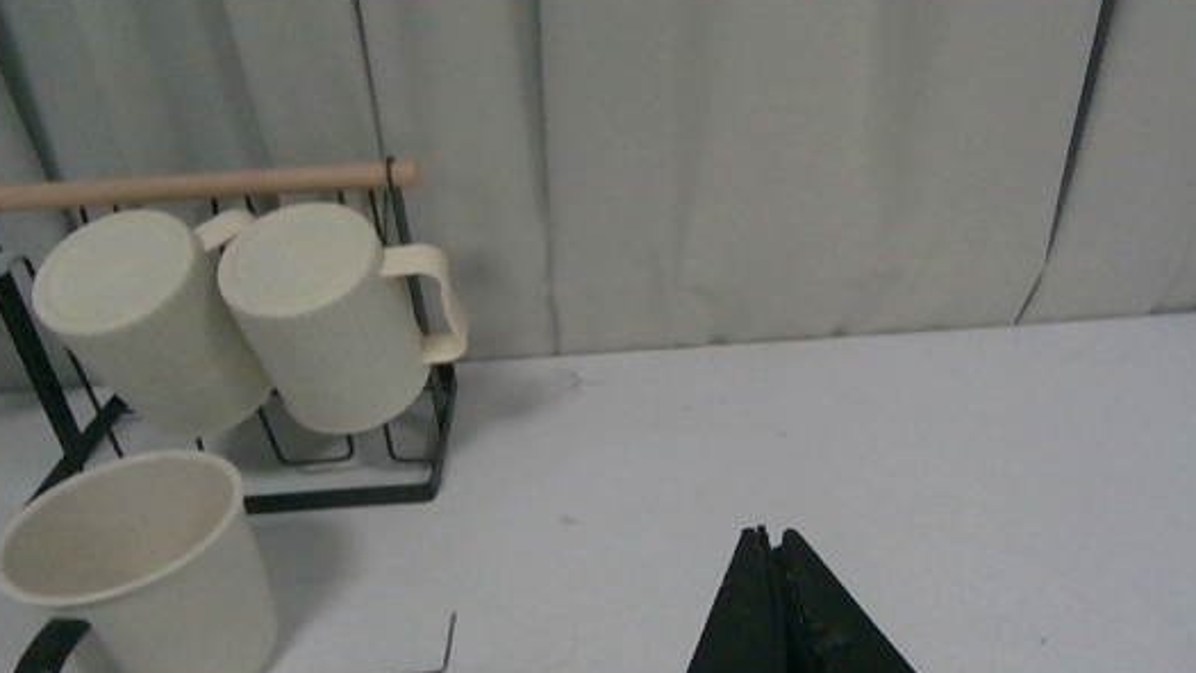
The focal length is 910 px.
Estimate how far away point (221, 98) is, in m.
0.52
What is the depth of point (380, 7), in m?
0.48
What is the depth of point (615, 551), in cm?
48.3
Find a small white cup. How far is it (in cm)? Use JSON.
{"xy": [126, 292], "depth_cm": 41.6}
